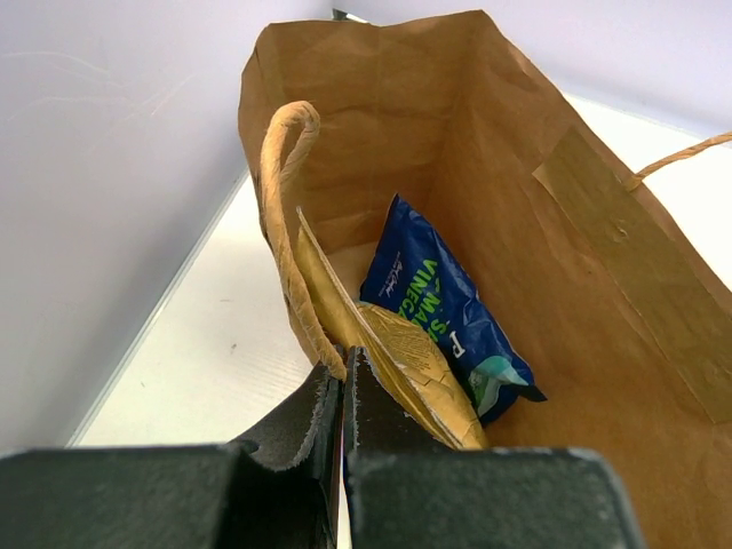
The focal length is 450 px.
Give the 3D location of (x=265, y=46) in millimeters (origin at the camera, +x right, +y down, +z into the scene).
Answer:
(-54, -116, 221)

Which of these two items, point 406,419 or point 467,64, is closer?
point 406,419

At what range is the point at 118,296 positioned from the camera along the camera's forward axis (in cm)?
40.8

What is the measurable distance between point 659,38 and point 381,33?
1.444ft

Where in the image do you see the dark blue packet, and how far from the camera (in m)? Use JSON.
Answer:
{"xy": [440, 310], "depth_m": 0.358}

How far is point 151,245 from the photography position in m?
0.428

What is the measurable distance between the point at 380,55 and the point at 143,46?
0.196 meters

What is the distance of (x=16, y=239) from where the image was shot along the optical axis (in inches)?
11.41

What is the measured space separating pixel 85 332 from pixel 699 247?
2.080 ft

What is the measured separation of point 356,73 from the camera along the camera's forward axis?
26.0 cm

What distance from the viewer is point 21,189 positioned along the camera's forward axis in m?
0.280

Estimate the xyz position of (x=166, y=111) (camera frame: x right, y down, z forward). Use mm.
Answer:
(-179, -144, 382)

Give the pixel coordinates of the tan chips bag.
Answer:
[400,356]

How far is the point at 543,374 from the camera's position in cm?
30.9

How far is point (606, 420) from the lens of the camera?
0.861 feet

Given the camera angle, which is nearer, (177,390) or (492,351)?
(492,351)

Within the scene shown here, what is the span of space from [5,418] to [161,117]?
0.268m

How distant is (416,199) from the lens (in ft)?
1.263

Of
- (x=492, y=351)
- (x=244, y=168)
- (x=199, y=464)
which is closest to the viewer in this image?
(x=199, y=464)
